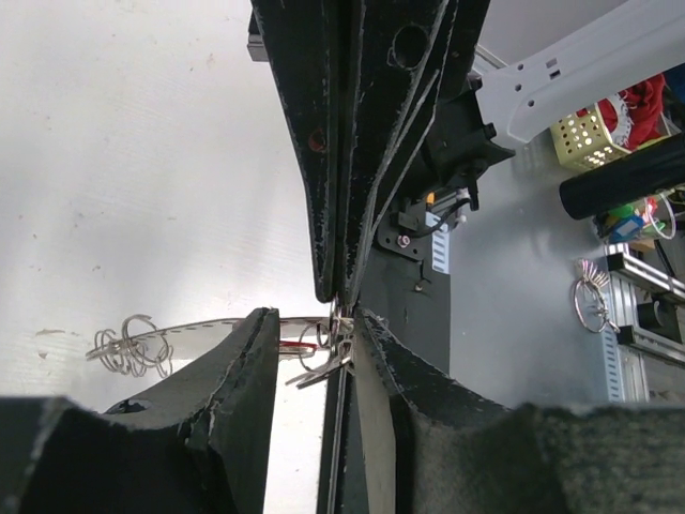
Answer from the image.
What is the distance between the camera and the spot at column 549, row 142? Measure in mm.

792

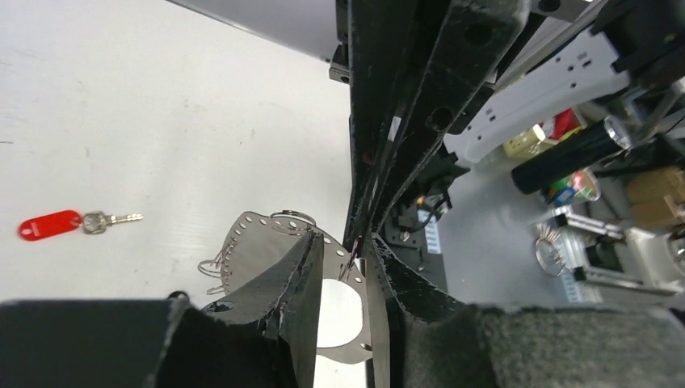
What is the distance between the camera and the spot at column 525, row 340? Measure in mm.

31

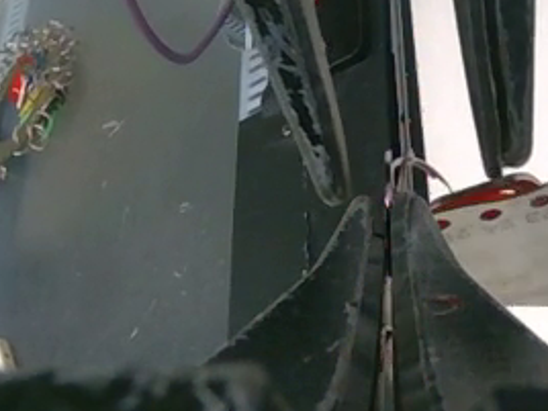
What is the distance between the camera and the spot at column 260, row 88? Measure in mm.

607

